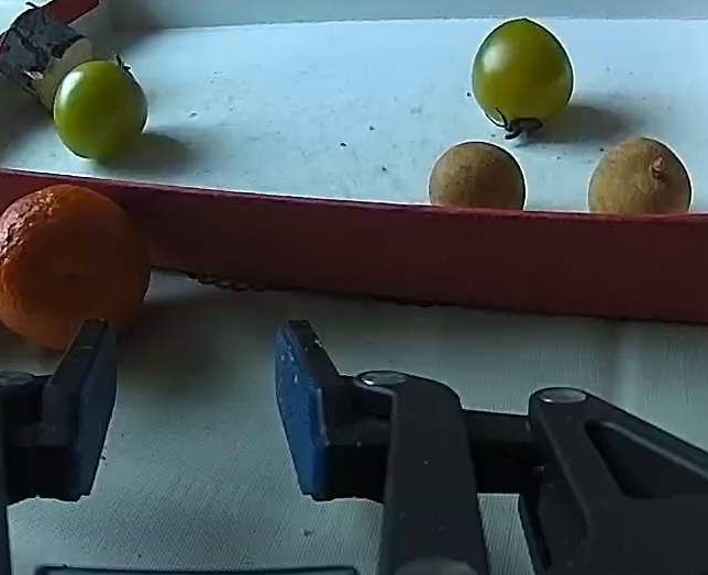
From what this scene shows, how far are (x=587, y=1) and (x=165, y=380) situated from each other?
0.24m

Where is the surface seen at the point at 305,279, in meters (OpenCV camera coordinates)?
(-0.013, -0.002, 0.217)

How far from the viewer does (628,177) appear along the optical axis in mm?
206

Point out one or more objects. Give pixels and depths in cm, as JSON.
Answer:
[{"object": "dark stub", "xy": [36, 55], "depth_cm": 30.8}]

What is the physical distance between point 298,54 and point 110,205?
161 mm

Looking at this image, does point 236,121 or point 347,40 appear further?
point 347,40

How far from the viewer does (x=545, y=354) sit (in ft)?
0.64

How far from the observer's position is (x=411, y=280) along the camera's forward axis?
206 mm

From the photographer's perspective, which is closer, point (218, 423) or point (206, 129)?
point (218, 423)

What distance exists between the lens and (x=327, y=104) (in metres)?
0.30

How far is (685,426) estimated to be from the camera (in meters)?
0.17

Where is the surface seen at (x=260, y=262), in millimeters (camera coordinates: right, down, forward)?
(-25, -7, 216)

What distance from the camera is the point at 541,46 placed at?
0.844ft

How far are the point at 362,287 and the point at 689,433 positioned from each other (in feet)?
0.30

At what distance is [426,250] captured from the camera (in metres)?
0.20

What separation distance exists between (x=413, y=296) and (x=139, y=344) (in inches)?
2.88

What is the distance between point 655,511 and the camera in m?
0.07

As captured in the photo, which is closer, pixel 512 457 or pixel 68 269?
pixel 512 457
